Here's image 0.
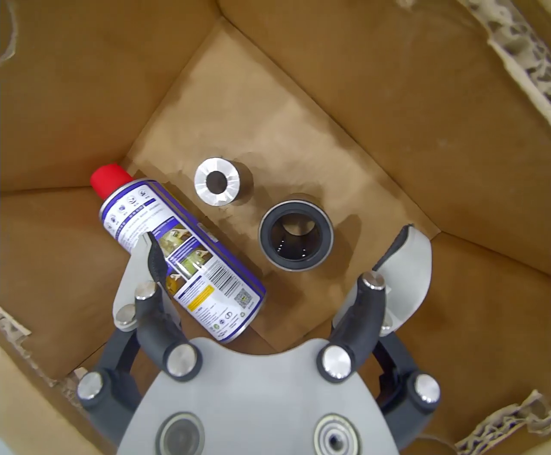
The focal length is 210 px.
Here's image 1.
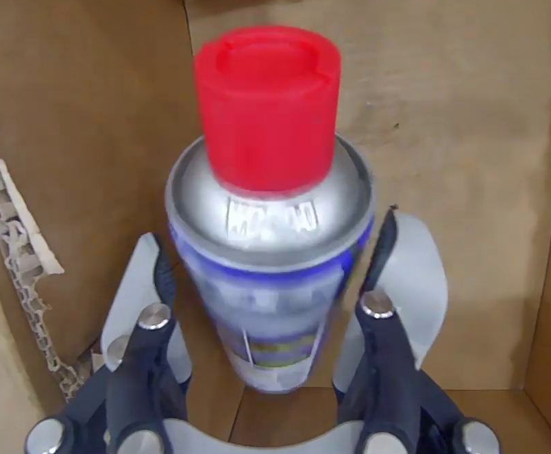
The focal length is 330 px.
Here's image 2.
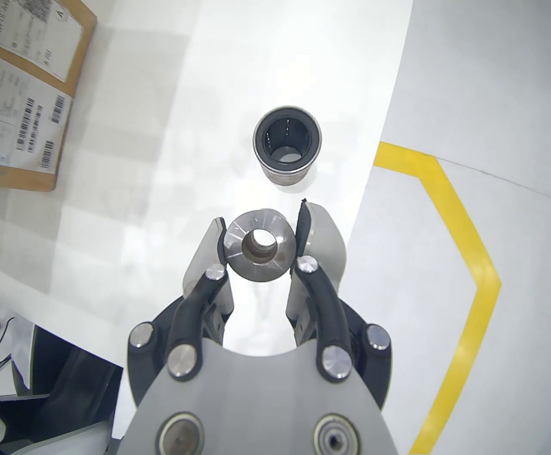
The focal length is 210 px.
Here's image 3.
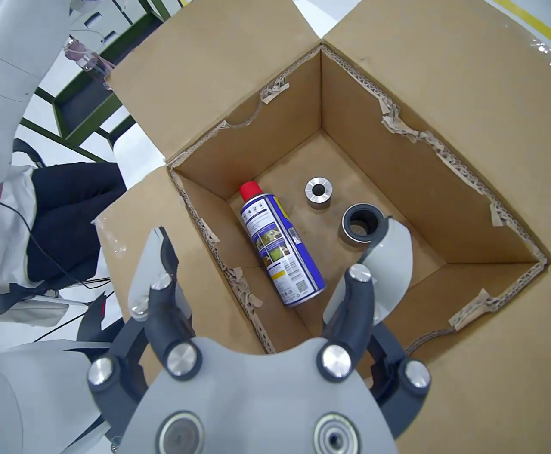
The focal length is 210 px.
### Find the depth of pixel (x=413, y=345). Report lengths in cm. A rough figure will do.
17 cm

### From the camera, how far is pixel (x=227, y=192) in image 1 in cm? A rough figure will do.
8 cm

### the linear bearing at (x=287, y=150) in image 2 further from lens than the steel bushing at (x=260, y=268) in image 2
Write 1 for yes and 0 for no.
1

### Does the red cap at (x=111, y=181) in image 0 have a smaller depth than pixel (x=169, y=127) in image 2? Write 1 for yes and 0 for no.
1

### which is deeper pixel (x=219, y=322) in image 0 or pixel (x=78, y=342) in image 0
pixel (x=219, y=322) in image 0

